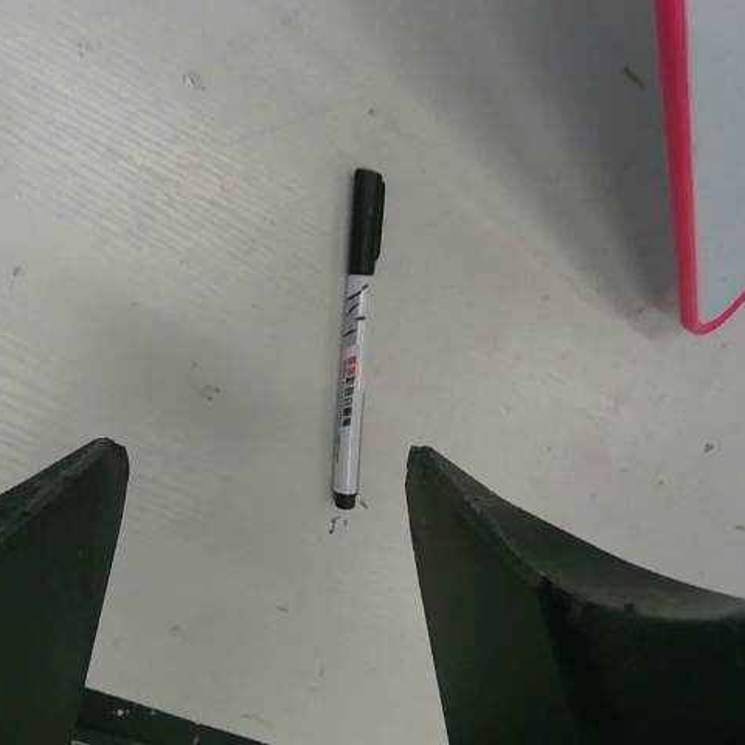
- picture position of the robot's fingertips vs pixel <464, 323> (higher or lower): lower
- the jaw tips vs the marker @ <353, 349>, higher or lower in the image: lower
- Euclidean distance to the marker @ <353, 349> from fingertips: 137 millimeters
